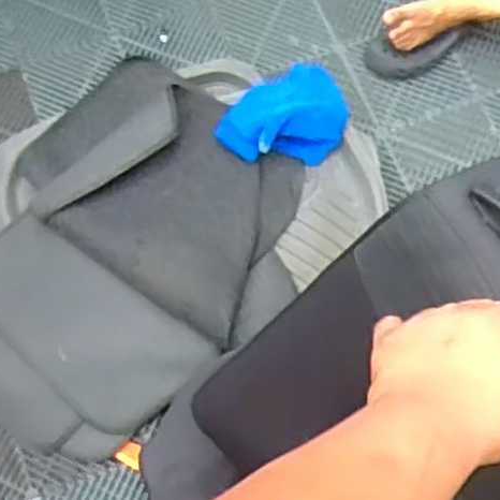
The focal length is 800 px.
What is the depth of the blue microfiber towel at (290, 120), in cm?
139.3
